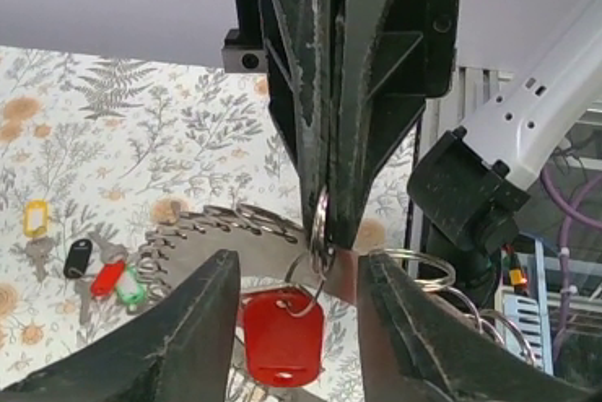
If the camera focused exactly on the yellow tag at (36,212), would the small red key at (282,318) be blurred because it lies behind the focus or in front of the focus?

in front of the focus

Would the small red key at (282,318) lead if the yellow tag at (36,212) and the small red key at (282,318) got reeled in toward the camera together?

yes

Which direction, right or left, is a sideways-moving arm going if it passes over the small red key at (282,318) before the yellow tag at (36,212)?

left

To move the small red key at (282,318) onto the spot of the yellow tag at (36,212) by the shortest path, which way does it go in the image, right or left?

left

